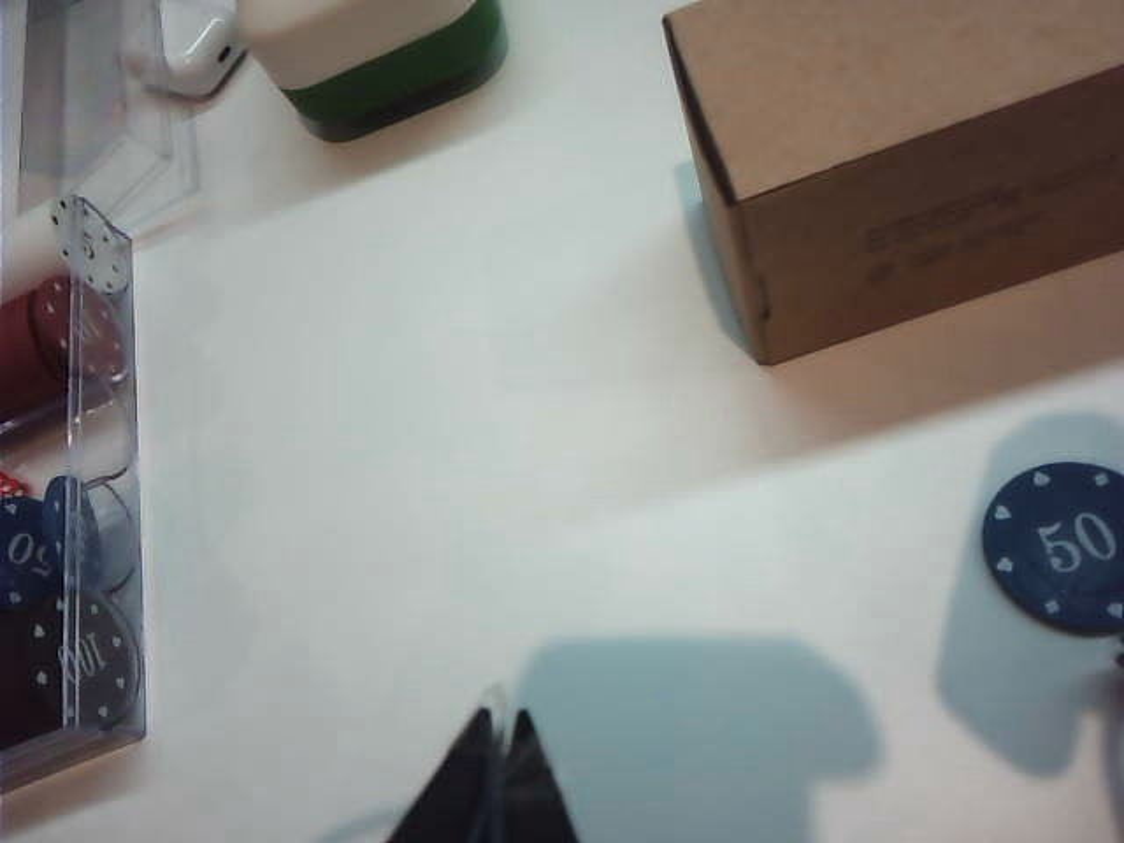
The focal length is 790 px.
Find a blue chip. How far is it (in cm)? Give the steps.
Pixel: (1056, 518)
Edge pixels: (1052, 464), (1052, 626)
Size in the image = 626 − 464 = 162 px
Actual size ≈ 3.7 cm
Depth = focal length × actual size / size in the image = 790 × 3.7 / 162 = 18.0 cm
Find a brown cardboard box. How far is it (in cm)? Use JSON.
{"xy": [907, 158], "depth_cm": 16.2}
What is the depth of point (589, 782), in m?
0.189
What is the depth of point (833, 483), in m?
0.201
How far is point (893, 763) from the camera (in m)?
0.172
